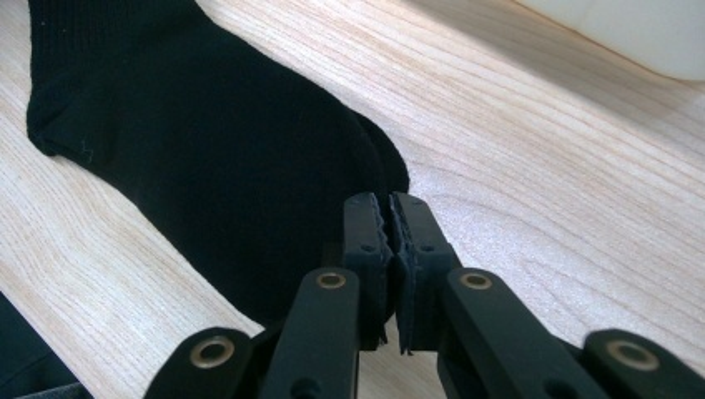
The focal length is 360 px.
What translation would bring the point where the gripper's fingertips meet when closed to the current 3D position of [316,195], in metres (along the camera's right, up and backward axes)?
(-0.021, 0.008, -0.012)

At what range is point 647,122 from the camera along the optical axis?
13.0 centimetres

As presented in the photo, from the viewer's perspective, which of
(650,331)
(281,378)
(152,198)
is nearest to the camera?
(281,378)

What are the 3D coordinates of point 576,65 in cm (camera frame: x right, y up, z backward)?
(8.7, 5.2, -13.9)

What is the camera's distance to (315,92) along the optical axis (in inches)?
5.48

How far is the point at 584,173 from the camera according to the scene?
0.423 feet

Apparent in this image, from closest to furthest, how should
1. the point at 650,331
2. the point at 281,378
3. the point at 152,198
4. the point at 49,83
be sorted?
the point at 281,378, the point at 650,331, the point at 152,198, the point at 49,83

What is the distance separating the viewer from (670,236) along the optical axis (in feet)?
0.40

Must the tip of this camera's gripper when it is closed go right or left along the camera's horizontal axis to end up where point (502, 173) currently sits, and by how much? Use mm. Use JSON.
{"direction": "right", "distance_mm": 47}

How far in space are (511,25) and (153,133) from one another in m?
0.15

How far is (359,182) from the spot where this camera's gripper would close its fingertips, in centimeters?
1.7

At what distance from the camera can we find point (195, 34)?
0.16m

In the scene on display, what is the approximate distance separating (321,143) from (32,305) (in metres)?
0.13

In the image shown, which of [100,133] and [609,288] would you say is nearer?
[609,288]

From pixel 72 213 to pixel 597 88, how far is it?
218mm

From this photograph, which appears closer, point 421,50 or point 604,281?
point 604,281

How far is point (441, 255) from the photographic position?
0.07 metres

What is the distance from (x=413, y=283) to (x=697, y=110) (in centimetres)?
13.3

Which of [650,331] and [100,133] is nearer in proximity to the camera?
[650,331]

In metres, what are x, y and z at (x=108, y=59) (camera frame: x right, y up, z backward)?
(-0.112, 0.065, -0.166)

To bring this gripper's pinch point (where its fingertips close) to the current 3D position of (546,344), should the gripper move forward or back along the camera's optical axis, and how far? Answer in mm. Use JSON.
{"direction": "back", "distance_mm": 59}

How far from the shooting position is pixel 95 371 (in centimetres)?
13.5

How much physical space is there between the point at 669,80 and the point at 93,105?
23.4 cm

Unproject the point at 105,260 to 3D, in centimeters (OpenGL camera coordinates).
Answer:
(-10.0, -2.5, -14.5)

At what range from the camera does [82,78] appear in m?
0.17

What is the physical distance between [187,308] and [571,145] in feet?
0.51

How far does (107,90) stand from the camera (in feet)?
0.53
